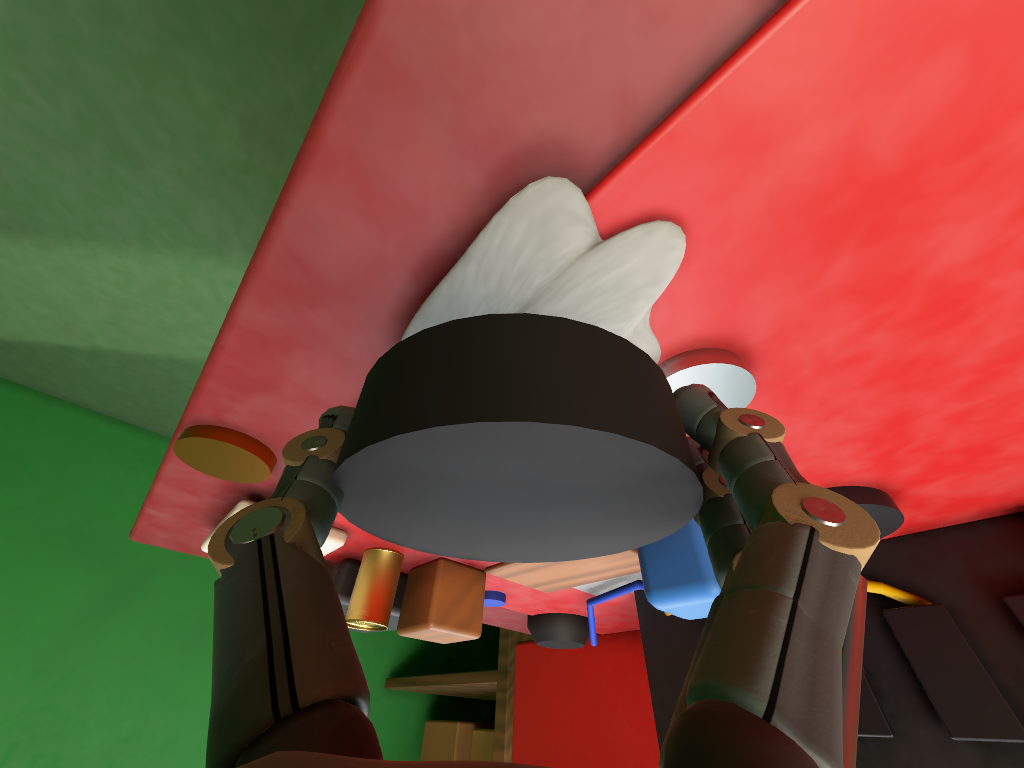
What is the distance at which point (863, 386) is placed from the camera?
254mm

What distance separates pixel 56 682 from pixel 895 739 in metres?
2.115

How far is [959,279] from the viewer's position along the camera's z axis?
0.194 metres

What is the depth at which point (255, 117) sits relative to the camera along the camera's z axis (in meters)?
0.780

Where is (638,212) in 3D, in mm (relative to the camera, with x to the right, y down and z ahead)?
(59, -81, 176)

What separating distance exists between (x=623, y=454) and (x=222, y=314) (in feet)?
4.756

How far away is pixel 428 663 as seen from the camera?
6.569ft

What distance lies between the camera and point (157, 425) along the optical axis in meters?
1.639

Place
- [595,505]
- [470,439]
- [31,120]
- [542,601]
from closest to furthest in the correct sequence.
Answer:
[470,439], [595,505], [542,601], [31,120]

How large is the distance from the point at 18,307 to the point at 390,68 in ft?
6.011

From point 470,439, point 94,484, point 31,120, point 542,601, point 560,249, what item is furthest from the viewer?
point 94,484

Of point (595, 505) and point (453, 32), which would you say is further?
point (453, 32)

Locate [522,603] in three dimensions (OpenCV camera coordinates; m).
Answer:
(0.020, 0.423, 0.722)

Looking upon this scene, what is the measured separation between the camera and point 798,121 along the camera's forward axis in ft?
0.486

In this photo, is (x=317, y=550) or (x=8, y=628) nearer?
(x=317, y=550)

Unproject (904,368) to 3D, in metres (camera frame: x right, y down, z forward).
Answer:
(0.252, -0.010, 0.240)

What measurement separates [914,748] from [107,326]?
1.982 m

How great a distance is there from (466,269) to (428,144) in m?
0.057

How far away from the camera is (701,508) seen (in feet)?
0.318

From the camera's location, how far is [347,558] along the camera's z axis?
0.546m

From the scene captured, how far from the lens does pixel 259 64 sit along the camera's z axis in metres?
0.717

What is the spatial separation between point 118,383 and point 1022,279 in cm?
216.7
